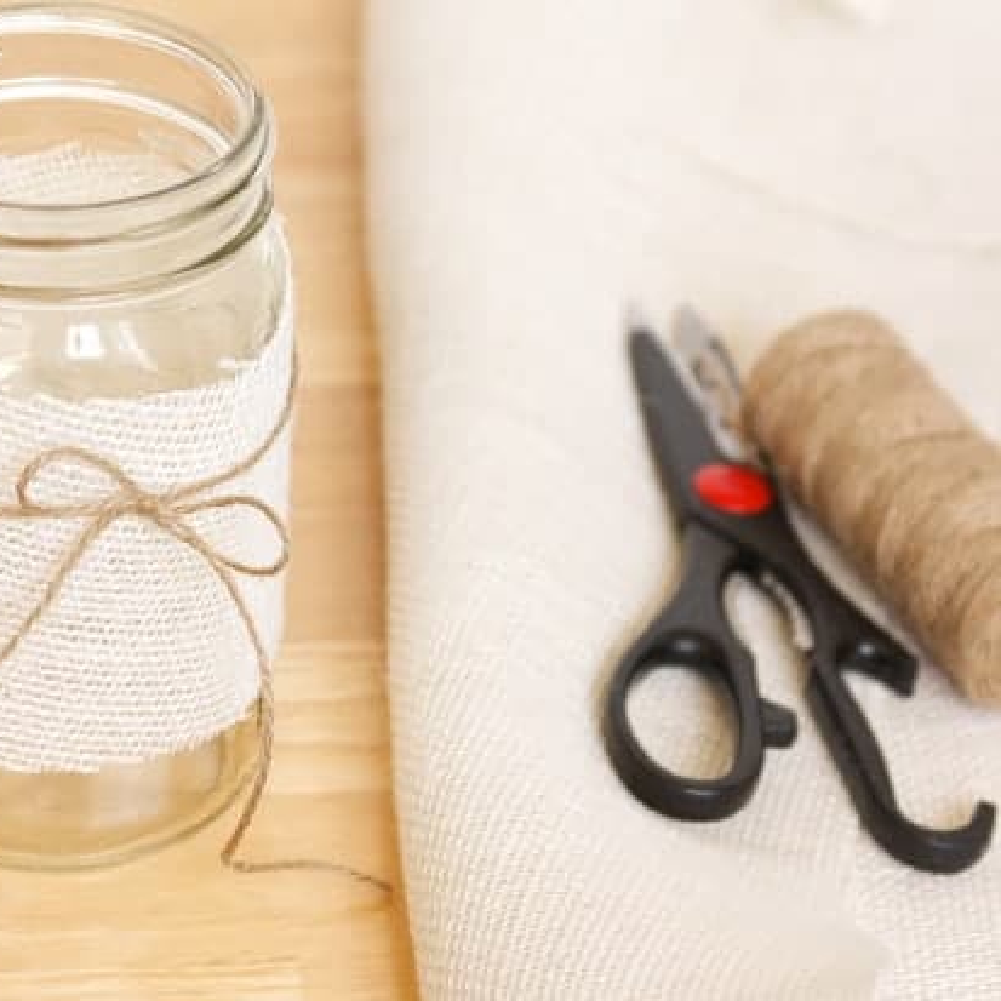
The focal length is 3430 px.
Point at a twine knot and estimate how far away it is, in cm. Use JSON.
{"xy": [153, 507], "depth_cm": 73.7}
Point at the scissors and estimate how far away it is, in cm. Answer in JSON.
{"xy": [784, 570], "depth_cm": 84.5}
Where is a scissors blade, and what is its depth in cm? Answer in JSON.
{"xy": [672, 418], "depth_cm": 89.4}
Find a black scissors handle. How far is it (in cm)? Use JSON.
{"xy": [716, 662], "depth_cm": 82.1}
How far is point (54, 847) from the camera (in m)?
0.79
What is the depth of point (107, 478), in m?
0.73
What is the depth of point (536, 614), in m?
0.82
